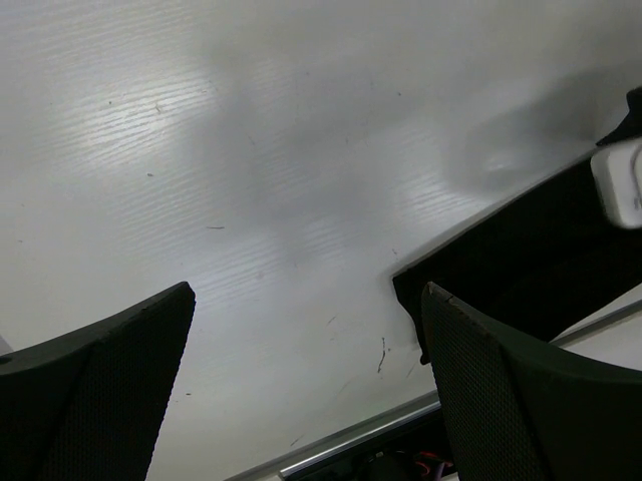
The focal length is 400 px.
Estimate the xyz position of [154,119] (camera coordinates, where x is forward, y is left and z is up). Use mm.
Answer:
(255, 108, 81)

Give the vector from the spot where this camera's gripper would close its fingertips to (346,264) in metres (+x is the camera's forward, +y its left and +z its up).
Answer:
(0.175, -0.027, 0.000)

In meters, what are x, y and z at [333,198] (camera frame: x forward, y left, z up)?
(0.301, -0.010, 0.035)

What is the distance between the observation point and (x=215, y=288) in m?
0.307

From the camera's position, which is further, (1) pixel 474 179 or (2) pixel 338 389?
(2) pixel 338 389

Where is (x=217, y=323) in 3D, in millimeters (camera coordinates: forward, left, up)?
(319, 84, -64)

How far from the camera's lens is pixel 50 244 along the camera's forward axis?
0.269 m

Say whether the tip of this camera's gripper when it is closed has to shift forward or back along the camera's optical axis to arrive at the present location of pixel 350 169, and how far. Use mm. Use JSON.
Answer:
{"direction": "forward", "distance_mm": 146}

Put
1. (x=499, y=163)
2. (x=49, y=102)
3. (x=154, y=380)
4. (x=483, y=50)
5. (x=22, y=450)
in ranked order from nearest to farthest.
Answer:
(x=22, y=450)
(x=154, y=380)
(x=49, y=102)
(x=483, y=50)
(x=499, y=163)

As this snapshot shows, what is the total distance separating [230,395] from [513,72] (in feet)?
1.153

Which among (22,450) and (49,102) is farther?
(49,102)

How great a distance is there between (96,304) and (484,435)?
0.942 ft

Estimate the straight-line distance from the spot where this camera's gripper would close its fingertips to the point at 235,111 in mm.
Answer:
164

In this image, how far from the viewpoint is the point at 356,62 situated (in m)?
0.269

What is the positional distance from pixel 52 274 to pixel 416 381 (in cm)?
32.8

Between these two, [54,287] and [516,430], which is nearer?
[516,430]

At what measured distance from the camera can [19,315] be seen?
0.924 ft

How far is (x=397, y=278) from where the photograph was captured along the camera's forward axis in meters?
0.336

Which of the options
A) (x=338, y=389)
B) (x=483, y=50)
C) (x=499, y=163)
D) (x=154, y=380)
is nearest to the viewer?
(x=154, y=380)

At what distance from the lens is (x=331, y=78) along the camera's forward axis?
0.883ft

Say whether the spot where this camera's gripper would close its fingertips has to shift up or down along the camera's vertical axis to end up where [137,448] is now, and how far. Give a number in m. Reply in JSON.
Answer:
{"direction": "down", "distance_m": 0.038}

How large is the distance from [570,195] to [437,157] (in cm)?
13.5

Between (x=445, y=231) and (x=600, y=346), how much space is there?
25.1 cm

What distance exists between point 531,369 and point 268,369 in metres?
0.302

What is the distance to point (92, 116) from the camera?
24.6cm

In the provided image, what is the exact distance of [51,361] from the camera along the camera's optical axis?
75 millimetres

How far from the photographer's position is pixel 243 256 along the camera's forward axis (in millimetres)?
303
